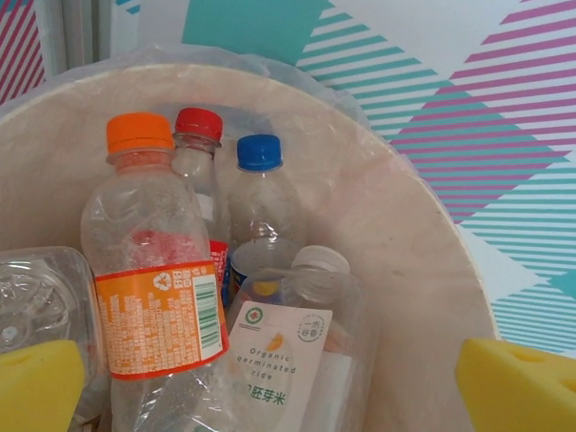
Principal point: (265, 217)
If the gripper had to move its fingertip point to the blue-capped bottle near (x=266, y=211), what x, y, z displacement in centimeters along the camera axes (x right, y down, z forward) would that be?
(-0.1, -4.0, 17.8)
